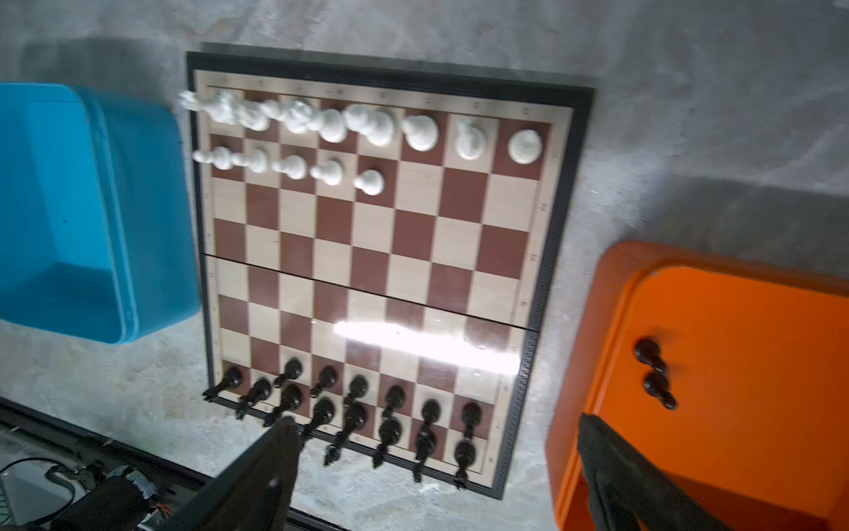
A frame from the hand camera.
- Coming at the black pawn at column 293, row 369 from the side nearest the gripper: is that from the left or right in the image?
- Right
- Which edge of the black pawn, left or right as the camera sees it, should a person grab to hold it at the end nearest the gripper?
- Right
